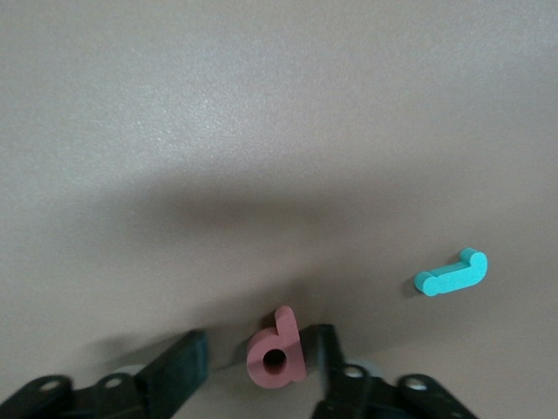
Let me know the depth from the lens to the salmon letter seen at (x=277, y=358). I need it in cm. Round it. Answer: 15 cm
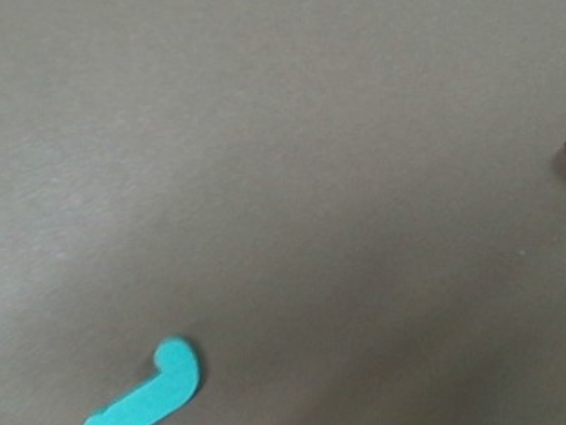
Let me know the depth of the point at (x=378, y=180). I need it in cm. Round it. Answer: 19 cm
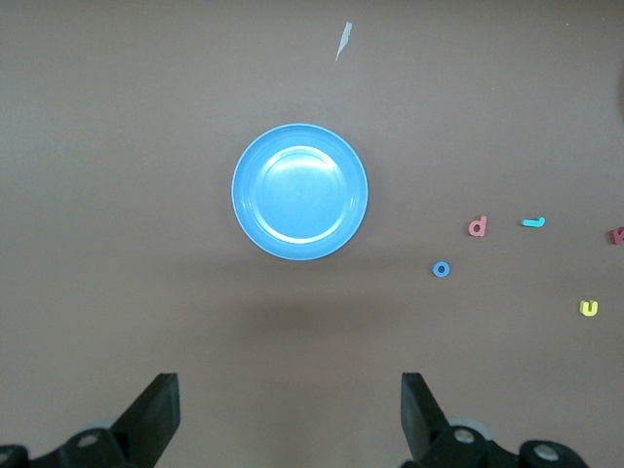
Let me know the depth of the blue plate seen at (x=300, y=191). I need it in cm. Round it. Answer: 57 cm
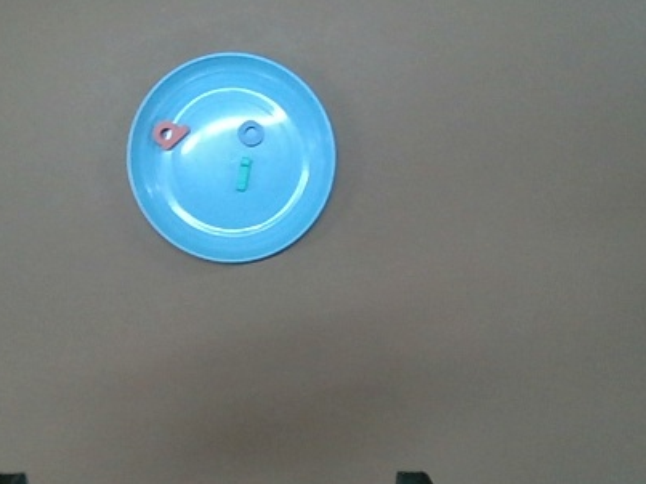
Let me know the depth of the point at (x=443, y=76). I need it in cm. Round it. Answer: 63 cm
